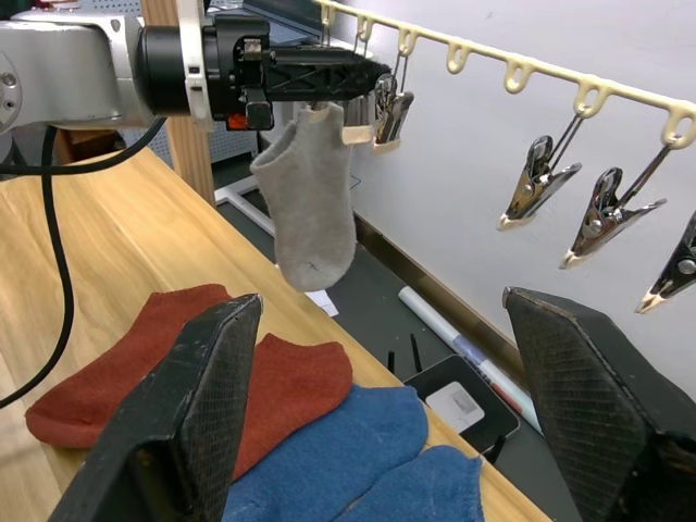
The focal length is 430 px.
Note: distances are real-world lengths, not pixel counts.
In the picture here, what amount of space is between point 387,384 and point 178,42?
28.2 cm

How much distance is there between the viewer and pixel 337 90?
244 millimetres

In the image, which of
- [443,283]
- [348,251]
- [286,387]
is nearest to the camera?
[286,387]

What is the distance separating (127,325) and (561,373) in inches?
14.79

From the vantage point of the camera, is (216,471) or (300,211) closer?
(216,471)

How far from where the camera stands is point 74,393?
1.001ft

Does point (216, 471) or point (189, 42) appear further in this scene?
point (189, 42)

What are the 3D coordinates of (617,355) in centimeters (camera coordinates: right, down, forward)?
(4.3, 1.5, 6.8)

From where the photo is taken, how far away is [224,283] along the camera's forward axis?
41.9 centimetres

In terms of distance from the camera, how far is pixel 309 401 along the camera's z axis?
32.2cm

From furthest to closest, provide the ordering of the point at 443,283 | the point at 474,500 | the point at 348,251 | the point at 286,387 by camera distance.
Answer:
the point at 443,283 > the point at 348,251 > the point at 286,387 > the point at 474,500

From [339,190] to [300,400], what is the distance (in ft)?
0.544

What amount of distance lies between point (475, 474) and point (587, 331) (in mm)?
262

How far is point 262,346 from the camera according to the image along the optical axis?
36.0 cm

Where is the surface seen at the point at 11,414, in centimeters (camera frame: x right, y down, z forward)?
(-24.5, 11.0, 30.4)

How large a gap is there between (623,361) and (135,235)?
1.573ft

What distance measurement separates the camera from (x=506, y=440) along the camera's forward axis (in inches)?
37.84

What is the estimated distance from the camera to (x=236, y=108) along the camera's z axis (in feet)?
0.783

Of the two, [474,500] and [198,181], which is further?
[198,181]

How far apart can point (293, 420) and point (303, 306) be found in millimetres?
121

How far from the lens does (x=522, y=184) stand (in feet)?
0.730

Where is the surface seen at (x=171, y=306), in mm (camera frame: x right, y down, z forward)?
(-157, 39, 373)

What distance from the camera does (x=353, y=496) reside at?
279 millimetres
